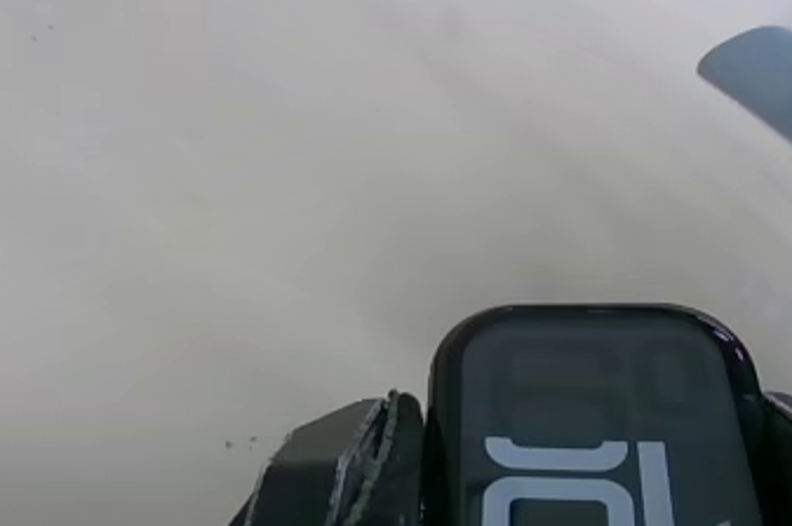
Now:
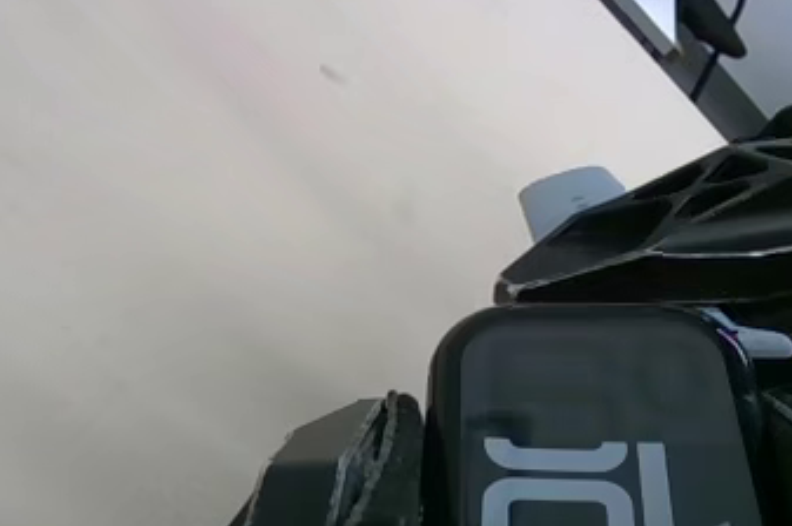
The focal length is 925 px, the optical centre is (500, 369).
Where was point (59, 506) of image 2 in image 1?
[300, 423]
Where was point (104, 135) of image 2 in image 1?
[250, 39]
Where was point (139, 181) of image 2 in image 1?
[292, 86]
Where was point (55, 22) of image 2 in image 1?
out of view
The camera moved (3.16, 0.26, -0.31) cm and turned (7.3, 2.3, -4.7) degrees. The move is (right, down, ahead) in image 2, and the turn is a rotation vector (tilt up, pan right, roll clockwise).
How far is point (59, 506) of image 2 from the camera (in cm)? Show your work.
In image 1: (300, 423)
Lens distortion: small
Without the rotation = (300, 423) rotated by (-7.3, -2.3, 4.7) degrees = (249, 525)
Shift in x = 249 - 59 = 190 px
Pixels from centre = 249 - 500 = -251 px
Depth = (focal length · move right - pixels from centre · move ahead) / shift = (925 · 3.16 - (-251) · (-0.31)) / 190 = (2923 - 77.81) / 190 = 2845.19 / 190 = 15.0 cm
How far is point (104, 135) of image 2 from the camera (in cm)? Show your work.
In image 1: (250, 39)
Lens distortion: small
Without the rotation = (250, 39) rotated by (-7.3, -2.3, 4.7) degrees = (242, 144)
Shift in x = 242 - 104 = 138 px
Pixels from centre = 242 - 500 = -258 px
Depth = (focal length · move right - pixels from centre · move ahead) / shift = (925 · 3.16 - (-258) · (-0.31)) / 138 = (2923 - 79.98) / 138 = 2843.02 / 138 = 20.6 cm
